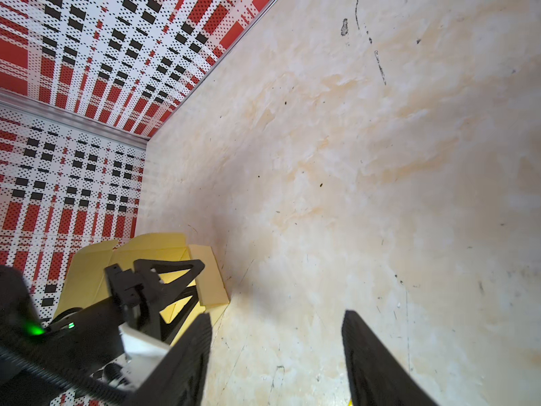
Estimate depth: the box at column 151, row 247. Answer in centimeters. Just the number.
=> 32
Camera-to-spot at pixel column 287, row 362 range (centimeters)? Just the number.
=> 25
Give an estimate of the distance between the spot at pixel column 233, row 229 and the box at column 151, row 247. Answer in centimeters. Just the number.
=> 12
Which is nearer to us in this shot, the spot at pixel column 409, row 336 or the spot at pixel column 500, row 266?
=> spot at pixel column 500, row 266
distance camera the spot at pixel column 392, row 14
Answer in centimeters. Just the number.
=> 22
For this image, is the spot at pixel column 233, row 229 less than 10 cm away from the camera? Yes or no?
=> no
How far is the spot at pixel column 146, row 350 from me, looking through this camera (centimeters)? Just the number.
=> 22
